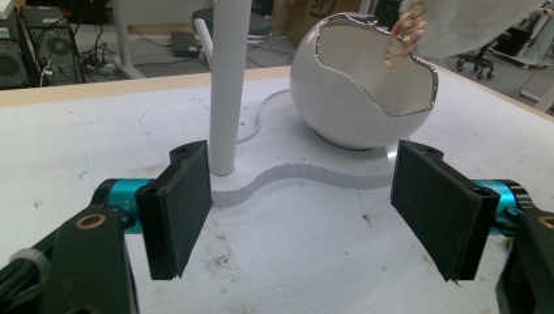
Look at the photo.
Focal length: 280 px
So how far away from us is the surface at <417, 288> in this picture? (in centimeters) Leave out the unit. 18.6
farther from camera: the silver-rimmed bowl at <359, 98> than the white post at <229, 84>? Yes
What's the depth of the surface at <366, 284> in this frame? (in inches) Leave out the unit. 7.1
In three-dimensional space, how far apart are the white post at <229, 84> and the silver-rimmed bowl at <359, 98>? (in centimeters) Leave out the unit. 10.2
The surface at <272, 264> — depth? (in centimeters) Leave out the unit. 18.0
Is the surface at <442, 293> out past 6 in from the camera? Yes
